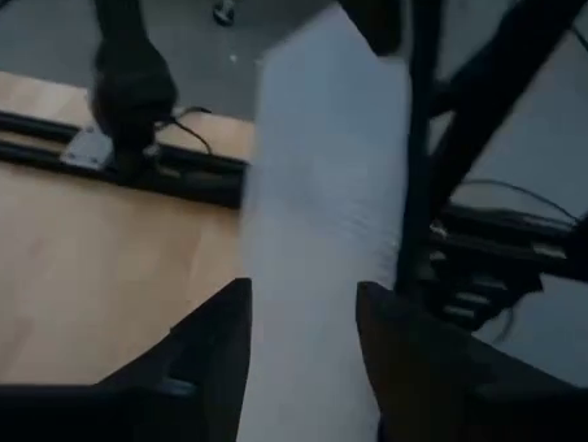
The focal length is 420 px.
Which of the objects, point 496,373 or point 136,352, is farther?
point 136,352

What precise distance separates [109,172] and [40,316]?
0.198 metres

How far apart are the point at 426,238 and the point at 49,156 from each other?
0.494 m

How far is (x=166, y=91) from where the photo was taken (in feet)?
1.476

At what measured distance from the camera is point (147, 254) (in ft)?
1.535

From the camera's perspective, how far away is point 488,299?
609 mm

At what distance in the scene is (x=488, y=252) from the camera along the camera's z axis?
0.556 metres

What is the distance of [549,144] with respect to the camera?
220.4cm

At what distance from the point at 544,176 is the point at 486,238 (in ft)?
5.596

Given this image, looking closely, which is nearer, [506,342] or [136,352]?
[136,352]

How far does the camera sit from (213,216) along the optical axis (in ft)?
1.722

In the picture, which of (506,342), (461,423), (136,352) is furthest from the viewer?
(506,342)

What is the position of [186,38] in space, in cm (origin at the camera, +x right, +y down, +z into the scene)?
(-59.1, -99.6, 226.6)

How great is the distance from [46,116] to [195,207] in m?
0.277

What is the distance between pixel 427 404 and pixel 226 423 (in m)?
0.035

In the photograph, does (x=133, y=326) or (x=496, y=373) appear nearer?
(x=496, y=373)

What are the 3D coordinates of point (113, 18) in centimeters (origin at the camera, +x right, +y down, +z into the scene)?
(-17.7, -19.8, 40.0)

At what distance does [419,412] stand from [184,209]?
1.574 feet

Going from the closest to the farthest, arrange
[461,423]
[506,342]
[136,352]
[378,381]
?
1. [461,423]
2. [378,381]
3. [136,352]
4. [506,342]

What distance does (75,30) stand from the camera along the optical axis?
2.102 m

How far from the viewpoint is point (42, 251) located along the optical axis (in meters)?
0.442

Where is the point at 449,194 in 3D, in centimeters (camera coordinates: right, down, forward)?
(17.5, -3.0, 48.6)

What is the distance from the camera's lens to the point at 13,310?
1.290 ft
